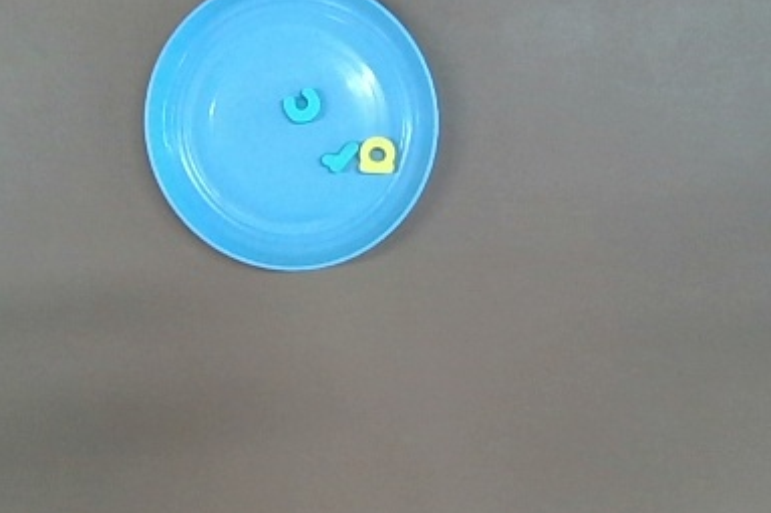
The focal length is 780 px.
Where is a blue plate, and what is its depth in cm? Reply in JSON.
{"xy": [228, 178], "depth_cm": 55.1}
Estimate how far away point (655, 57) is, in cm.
53.4
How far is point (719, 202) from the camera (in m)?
0.549
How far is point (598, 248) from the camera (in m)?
0.556
